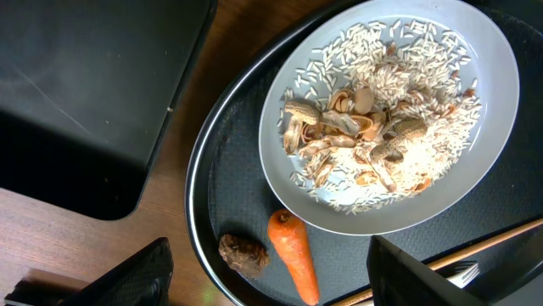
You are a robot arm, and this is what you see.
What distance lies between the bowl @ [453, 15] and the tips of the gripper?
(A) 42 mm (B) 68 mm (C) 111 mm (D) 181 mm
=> D
